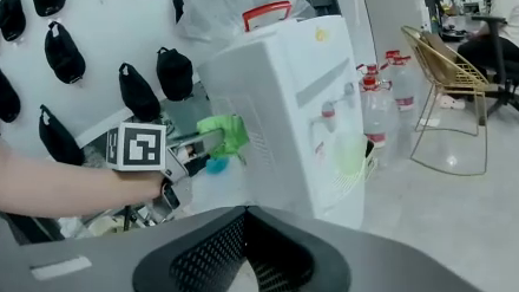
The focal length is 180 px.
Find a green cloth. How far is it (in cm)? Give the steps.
Position in the image: (229, 134)
Opposite edges: (216, 115), (230, 155)
Size in pixels = sqrt((230 - 216)^2 + (155 - 115)^2) = 42 px
Actual size: about 8.7 cm
Distance from the camera = focal length * actual size / size in pixels = 180 * 8.7 / 42 = 37.3 cm
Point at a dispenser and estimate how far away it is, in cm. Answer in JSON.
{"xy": [296, 112], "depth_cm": 27.7}
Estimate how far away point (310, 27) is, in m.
0.277
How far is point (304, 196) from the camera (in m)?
0.354
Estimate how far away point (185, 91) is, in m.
0.819
